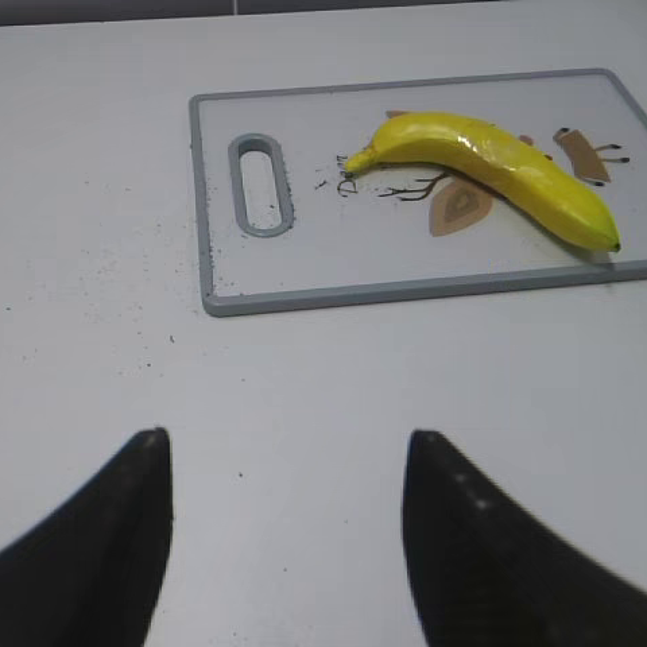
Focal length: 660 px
If the jaws kept going straight ahead, would they pass within 0.03 m of the cutting board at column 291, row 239? (yes/no)
no
Move the jaws to point at the banana: how far each way (m)? Roughly is fine. Just the number. Use signs: + is right and up.
(+0.13, +0.01)
Along the approach vector, what's the offset from the TCP to the banana (m)? Roughly is fine. Just the number.
0.38
Forward gap along the gripper's axis between gripper tips and the cutting board (m)? Roughly is fine. Just the number.
0.34
